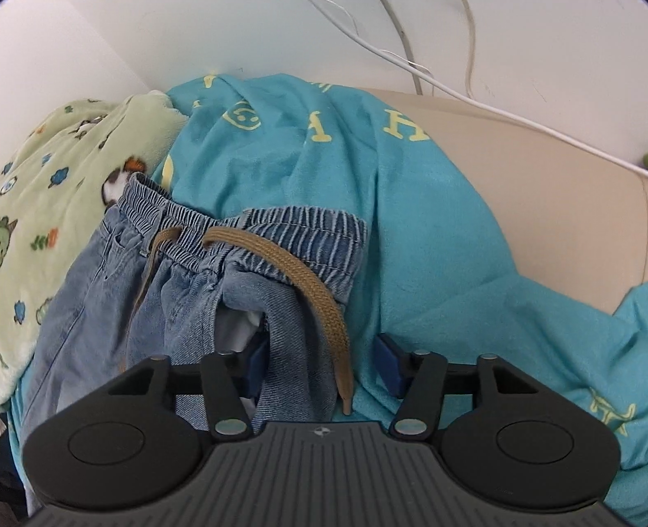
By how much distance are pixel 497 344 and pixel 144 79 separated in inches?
46.94

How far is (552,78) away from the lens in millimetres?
181

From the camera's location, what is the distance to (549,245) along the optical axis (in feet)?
0.532

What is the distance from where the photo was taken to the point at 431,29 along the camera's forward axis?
22.7 cm

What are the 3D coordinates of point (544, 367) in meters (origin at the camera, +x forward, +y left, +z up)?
(0.124, -0.116, -0.055)

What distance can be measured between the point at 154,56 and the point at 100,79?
0.326 m

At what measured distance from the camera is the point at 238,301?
147 mm

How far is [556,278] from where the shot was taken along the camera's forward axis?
0.151 m

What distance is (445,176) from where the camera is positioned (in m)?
0.193

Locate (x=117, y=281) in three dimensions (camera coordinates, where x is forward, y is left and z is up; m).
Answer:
(0.253, 0.204, -0.018)

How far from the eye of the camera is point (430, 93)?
0.302 m

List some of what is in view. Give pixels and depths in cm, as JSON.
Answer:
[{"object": "tan drawstring", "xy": [314, 300], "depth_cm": 13.6}]

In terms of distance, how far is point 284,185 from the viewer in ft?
0.808

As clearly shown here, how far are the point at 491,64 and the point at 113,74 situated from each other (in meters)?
1.123

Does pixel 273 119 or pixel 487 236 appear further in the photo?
pixel 273 119

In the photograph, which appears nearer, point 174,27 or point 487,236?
point 487,236

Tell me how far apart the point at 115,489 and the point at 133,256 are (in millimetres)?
267

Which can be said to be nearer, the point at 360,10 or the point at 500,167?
the point at 500,167
